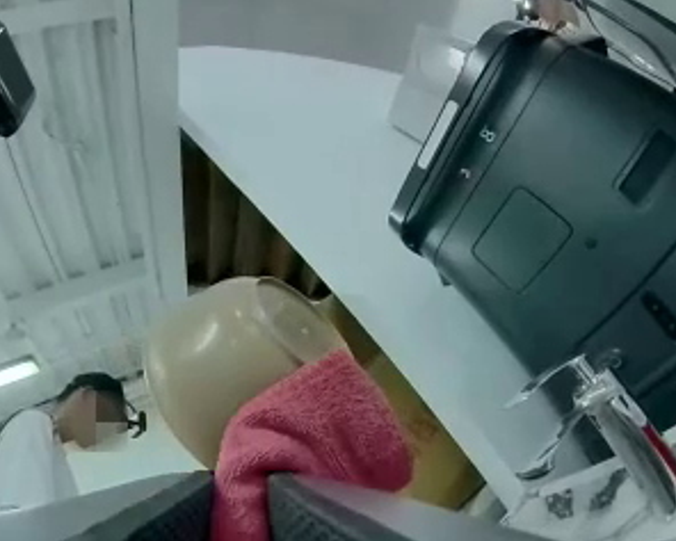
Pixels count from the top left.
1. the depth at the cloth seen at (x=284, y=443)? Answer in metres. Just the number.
0.10
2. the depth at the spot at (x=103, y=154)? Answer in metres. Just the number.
1.64
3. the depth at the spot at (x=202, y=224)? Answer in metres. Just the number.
2.34
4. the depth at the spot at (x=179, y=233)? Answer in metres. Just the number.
2.11
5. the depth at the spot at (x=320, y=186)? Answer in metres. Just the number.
1.27
